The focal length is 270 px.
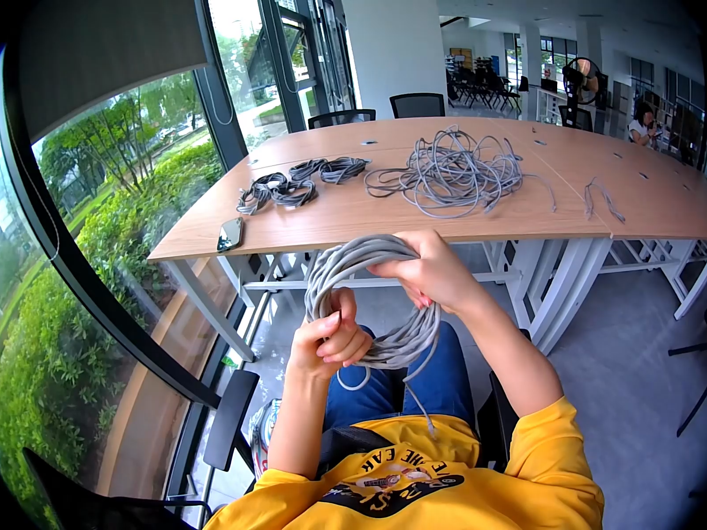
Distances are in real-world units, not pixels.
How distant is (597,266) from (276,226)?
0.99 metres

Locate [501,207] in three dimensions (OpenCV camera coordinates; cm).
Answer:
(37.8, -14.7, 61.4)

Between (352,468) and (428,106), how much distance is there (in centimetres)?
242.5

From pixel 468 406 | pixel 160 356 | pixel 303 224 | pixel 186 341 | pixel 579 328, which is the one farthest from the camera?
pixel 186 341

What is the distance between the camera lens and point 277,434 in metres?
0.29

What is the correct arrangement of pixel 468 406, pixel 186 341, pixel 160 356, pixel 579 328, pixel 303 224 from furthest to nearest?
pixel 186 341 → pixel 579 328 → pixel 160 356 → pixel 303 224 → pixel 468 406

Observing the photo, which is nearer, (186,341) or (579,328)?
(579,328)

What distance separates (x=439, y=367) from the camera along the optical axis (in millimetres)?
551

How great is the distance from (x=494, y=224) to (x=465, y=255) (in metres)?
1.53

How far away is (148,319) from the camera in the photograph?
3.920ft

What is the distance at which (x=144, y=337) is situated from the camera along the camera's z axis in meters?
0.71

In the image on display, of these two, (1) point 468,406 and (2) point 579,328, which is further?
(2) point 579,328

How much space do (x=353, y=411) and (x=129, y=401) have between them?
111.0 cm

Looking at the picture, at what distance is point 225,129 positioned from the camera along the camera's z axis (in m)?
1.25

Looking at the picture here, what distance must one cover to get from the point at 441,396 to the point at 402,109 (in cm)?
222.8

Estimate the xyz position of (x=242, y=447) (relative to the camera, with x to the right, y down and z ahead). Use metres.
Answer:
(-0.232, 0.379, 0.438)

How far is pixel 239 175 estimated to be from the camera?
1.16 meters

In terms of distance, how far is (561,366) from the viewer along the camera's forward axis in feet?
3.06

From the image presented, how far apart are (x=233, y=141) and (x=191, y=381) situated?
1227 millimetres

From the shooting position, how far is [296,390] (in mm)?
284

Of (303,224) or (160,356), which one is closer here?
(303,224)

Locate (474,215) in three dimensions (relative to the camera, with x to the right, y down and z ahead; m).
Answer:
(0.286, -0.118, 0.595)

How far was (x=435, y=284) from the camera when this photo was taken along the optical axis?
22.0cm
